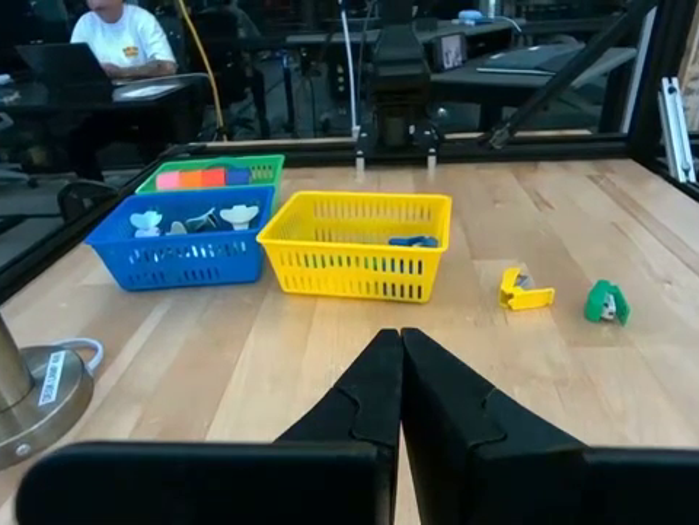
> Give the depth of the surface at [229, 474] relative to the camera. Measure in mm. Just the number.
35
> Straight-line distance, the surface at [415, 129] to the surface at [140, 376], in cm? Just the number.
52.9
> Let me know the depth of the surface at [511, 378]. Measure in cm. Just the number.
30.2
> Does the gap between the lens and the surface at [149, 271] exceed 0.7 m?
nope
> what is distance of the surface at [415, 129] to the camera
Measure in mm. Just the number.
703
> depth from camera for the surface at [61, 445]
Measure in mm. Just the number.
273
